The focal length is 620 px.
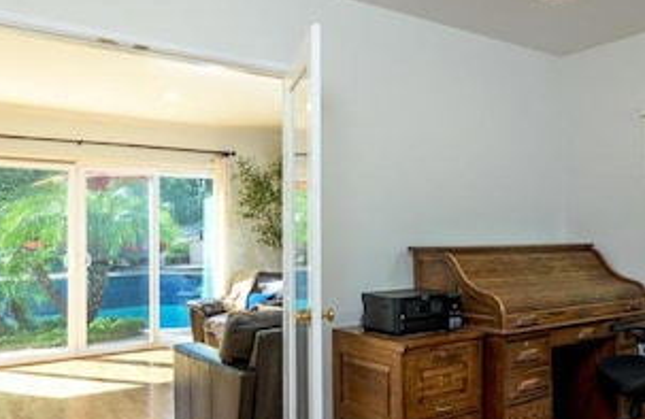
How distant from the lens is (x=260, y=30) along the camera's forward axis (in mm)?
3186

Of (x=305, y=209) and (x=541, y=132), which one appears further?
(x=541, y=132)

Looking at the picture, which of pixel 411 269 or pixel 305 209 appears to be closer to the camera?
pixel 305 209

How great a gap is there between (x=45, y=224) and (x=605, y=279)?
5724 mm

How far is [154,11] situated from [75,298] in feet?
16.0

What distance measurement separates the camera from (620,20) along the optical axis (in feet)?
11.2

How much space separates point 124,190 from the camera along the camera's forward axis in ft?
24.2

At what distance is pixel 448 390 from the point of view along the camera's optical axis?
2.83m

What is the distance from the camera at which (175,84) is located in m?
5.45

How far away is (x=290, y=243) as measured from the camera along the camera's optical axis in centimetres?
294

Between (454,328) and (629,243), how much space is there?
1.51 m

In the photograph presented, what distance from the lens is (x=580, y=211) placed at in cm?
402

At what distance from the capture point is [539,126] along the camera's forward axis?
411 cm

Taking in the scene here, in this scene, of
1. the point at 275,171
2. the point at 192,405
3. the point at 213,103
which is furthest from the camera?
the point at 275,171

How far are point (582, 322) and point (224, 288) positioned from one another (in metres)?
5.15

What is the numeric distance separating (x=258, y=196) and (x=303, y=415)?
4541 millimetres

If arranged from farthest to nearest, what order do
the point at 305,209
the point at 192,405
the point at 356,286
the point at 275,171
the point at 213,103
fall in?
the point at 275,171
the point at 213,103
the point at 192,405
the point at 356,286
the point at 305,209

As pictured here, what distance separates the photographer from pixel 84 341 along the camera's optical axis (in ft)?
23.3

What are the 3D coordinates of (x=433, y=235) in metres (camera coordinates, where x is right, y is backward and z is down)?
(0.67, -3.61, 0.15)

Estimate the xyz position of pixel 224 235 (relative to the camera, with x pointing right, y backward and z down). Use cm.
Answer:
(-109, -770, 32)

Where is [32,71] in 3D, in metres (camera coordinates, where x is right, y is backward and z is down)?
(-2.12, -5.24, -1.04)

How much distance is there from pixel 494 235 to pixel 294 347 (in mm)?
1628

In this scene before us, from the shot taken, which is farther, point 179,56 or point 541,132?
point 541,132
